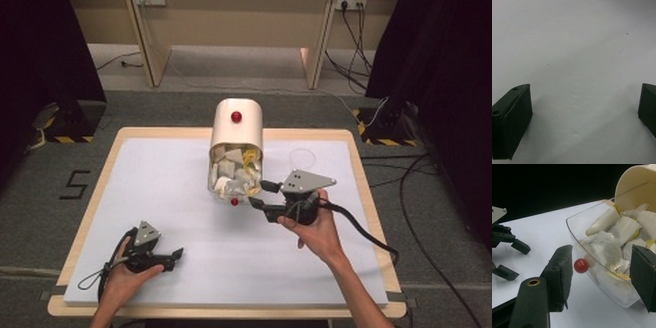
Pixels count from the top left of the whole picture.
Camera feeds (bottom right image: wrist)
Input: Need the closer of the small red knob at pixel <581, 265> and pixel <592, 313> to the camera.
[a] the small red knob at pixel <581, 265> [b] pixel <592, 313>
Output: a
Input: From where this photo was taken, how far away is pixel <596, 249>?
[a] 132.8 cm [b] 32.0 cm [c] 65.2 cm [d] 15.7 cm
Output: d
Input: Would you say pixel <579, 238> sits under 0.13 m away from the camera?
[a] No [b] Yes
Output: a
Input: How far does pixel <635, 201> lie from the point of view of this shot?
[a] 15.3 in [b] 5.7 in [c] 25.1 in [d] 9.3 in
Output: d
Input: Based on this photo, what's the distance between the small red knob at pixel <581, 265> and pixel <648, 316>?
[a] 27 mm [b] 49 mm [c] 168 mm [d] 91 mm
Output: c
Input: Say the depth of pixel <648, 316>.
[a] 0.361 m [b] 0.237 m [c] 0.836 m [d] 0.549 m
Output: b
